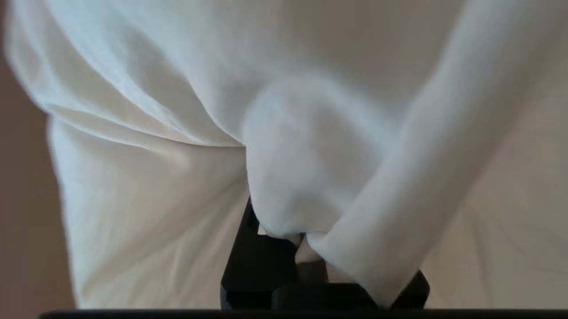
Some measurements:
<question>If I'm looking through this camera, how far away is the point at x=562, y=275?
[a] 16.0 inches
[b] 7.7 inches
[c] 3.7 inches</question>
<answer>[b] 7.7 inches</answer>
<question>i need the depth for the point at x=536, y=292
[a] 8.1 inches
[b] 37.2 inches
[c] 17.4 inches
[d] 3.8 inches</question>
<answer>[a] 8.1 inches</answer>
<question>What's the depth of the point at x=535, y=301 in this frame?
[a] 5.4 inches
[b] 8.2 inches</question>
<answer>[b] 8.2 inches</answer>
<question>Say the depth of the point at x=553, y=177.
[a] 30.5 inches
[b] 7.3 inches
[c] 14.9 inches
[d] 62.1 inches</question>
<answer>[b] 7.3 inches</answer>
